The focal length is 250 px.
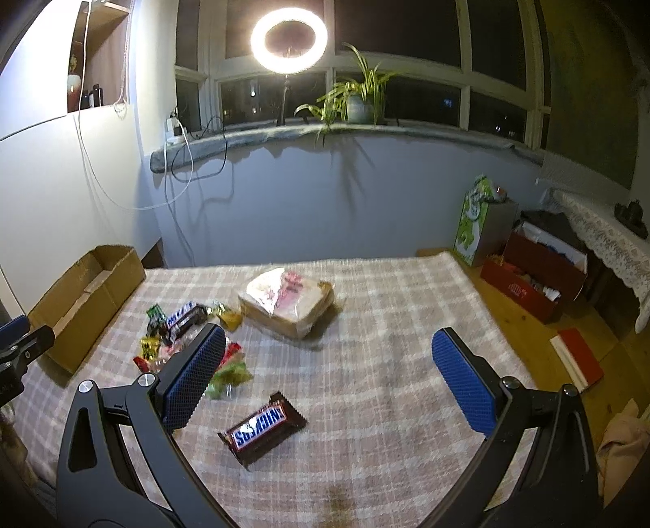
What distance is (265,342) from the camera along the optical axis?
0.28 meters

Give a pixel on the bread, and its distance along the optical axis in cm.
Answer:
[291,303], 28.8 cm

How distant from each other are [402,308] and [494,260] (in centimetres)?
56.1

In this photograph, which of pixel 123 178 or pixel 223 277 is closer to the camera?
pixel 223 277

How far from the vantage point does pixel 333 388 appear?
22.6 centimetres

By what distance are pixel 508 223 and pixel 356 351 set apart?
2.688 ft

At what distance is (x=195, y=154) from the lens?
26.14 inches

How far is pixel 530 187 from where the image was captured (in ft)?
2.53

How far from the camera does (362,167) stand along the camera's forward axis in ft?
2.42

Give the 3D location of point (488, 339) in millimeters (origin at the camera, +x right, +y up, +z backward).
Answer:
(202, -104, -254)

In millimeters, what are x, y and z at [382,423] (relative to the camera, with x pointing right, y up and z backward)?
(50, -152, -186)

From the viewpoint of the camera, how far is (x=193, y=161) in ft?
2.22

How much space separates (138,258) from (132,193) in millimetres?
444

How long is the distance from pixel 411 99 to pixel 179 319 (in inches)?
63.96

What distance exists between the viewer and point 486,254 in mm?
772

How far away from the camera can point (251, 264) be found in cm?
89.2

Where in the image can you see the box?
(81,301)

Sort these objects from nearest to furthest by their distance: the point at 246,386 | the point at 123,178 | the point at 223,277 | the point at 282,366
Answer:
the point at 246,386 < the point at 282,366 < the point at 223,277 < the point at 123,178

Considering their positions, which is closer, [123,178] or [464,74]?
[123,178]
